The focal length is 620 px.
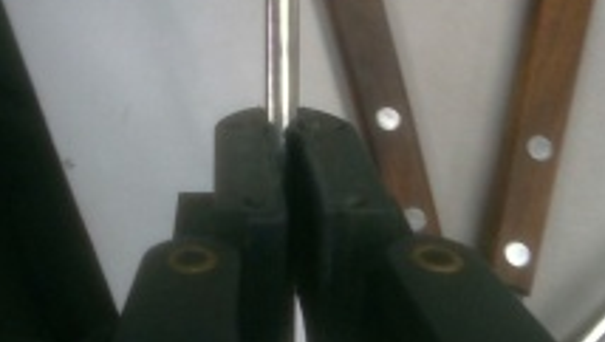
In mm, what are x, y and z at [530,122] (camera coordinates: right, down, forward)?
(58, -13, 166)

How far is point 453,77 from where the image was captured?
177 millimetres

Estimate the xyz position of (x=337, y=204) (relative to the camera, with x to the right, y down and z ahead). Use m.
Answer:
(0.004, 0.004, 0.075)

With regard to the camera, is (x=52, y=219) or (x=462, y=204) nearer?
(x=462, y=204)

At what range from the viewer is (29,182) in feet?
0.701

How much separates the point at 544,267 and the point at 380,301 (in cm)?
11.7

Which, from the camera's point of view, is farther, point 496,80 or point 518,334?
point 496,80

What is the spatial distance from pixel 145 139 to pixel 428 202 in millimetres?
79

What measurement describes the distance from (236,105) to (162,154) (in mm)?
25

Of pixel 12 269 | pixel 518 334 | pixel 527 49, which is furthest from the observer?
pixel 12 269

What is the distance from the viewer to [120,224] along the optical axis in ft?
0.562

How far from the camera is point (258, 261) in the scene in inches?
2.89

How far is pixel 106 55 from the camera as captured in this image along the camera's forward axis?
174 mm

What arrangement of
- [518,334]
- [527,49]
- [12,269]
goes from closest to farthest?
[518,334] → [527,49] → [12,269]

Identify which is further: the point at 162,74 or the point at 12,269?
the point at 12,269

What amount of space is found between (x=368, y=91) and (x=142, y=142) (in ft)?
0.213

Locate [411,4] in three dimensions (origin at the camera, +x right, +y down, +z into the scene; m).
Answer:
(0.031, -0.048, 0.178)

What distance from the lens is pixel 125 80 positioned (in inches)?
6.85

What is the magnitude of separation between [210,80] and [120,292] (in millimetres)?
65

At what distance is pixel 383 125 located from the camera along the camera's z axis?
6.47 inches

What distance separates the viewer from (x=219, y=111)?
0.571 ft

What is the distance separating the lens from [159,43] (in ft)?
0.574
